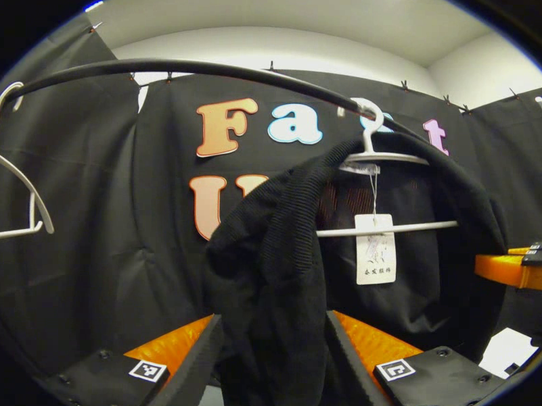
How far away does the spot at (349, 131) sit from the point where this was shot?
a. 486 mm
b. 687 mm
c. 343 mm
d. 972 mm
d
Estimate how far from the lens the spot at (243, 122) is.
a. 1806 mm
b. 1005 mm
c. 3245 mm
b
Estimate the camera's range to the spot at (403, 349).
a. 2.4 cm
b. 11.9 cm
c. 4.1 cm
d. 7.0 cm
d
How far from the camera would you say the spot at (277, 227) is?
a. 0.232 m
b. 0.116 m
a
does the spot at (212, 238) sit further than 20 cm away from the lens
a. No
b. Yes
b
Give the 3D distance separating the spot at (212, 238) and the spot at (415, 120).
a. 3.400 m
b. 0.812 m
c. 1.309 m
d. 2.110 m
c
